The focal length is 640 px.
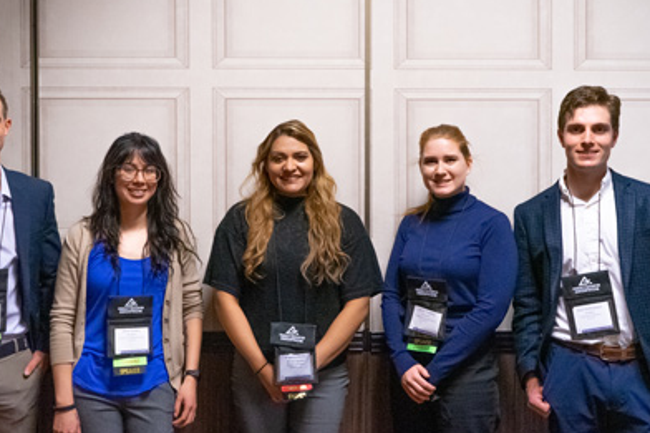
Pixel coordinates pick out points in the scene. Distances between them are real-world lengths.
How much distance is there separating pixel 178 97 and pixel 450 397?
1.67 meters

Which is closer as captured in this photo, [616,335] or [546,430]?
[616,335]

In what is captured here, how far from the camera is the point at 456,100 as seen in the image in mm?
2846

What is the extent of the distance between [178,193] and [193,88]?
47 centimetres

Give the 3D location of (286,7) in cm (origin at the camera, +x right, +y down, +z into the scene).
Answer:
(-17, -93, 278)

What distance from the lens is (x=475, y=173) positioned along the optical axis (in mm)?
2872

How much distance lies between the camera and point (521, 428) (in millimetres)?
2893

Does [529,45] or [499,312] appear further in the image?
[529,45]

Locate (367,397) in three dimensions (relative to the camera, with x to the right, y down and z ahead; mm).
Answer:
(183, 789, 2835)

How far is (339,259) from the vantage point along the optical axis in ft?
7.73

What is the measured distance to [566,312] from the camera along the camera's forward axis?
2.29 metres

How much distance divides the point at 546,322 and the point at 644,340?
0.31 meters

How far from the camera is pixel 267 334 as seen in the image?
7.68ft

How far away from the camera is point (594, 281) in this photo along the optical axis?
226 cm

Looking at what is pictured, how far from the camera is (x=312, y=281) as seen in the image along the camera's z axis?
92.2 inches

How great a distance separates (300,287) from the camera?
2.35 m

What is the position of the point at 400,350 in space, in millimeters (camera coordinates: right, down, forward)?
(279, 498, 2407)

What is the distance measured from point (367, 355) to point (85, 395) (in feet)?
3.92

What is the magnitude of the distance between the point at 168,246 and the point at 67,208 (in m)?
0.74

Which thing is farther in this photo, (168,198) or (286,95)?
(286,95)

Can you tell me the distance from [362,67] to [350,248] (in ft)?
2.89
